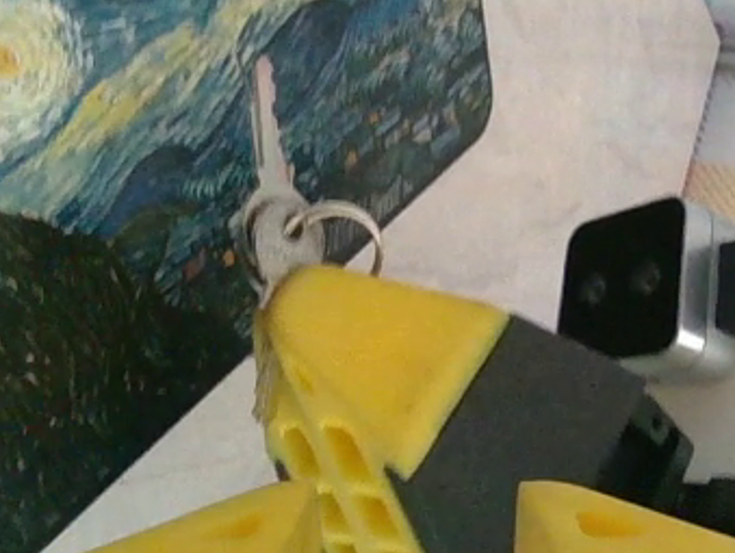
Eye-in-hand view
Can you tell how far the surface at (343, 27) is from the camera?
213 millimetres

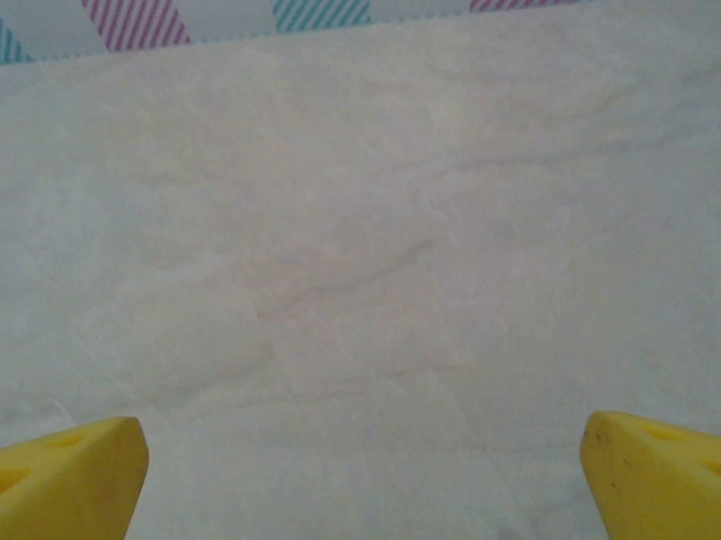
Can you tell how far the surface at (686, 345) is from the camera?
178 millimetres

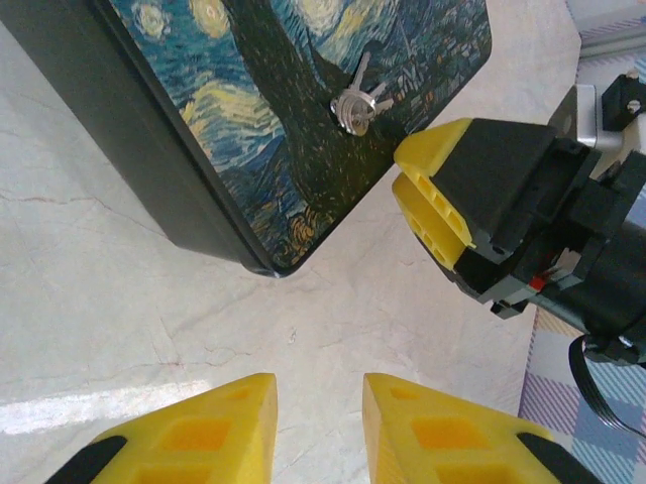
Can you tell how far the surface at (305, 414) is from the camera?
312 millimetres

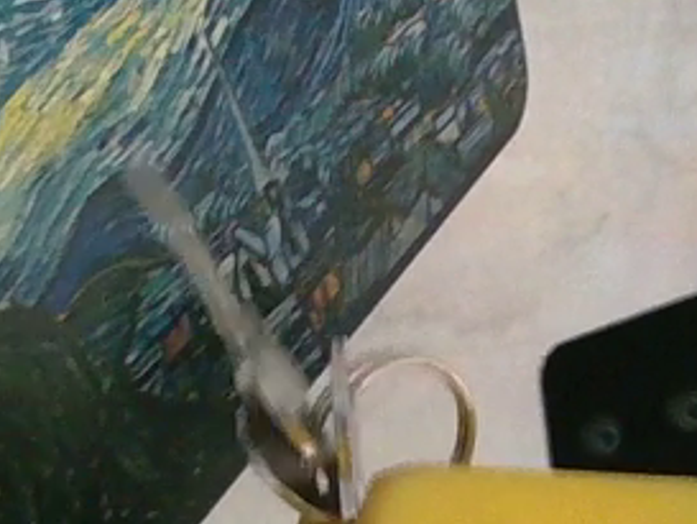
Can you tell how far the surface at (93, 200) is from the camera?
141 millimetres

